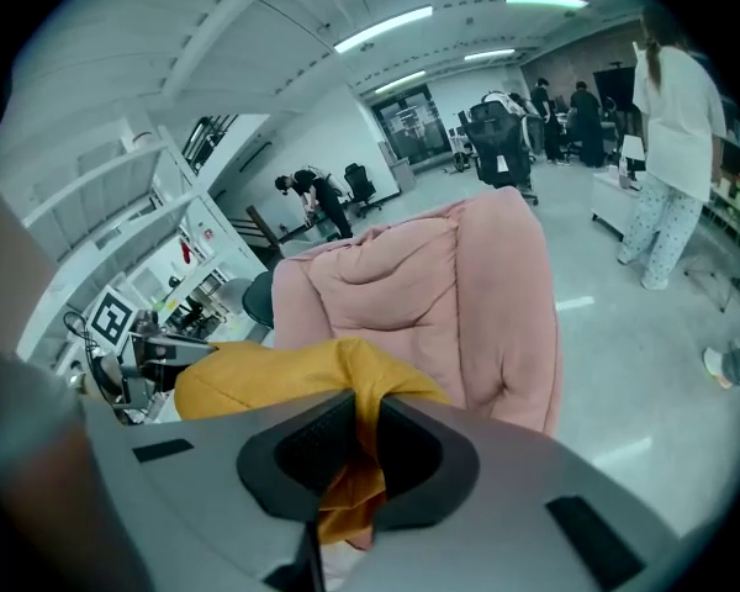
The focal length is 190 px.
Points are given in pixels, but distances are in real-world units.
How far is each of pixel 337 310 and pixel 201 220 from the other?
1191mm

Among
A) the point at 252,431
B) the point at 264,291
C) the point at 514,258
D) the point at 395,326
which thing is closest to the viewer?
the point at 252,431

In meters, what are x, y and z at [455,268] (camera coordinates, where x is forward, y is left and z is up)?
(0.338, -0.163, 0.053)

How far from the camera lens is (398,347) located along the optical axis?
45.4 cm

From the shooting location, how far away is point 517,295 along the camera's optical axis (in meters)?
0.233

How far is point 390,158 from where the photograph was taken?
3.526 meters

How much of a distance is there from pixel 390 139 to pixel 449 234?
18.190ft

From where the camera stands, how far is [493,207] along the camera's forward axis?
10.35 inches

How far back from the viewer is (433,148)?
13.866ft

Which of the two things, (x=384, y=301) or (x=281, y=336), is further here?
(x=281, y=336)

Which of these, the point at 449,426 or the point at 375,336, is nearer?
the point at 449,426

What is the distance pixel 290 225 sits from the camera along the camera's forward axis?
4537mm

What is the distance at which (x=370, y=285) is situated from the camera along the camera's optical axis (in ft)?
1.358

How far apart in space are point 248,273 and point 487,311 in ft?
5.447

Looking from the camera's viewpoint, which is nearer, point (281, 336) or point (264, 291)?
point (281, 336)

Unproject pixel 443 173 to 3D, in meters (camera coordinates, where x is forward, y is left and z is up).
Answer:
(3.898, -1.784, 2.951)

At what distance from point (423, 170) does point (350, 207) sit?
7.972ft

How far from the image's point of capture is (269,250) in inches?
167.38

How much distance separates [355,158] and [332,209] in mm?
1924

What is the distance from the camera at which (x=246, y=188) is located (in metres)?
3.776

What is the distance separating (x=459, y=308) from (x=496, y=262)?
122mm

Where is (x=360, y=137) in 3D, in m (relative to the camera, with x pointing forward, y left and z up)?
(3.213, 0.165, 3.301)

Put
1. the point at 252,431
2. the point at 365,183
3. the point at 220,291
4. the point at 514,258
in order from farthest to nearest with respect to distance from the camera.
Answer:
the point at 365,183 → the point at 220,291 → the point at 514,258 → the point at 252,431
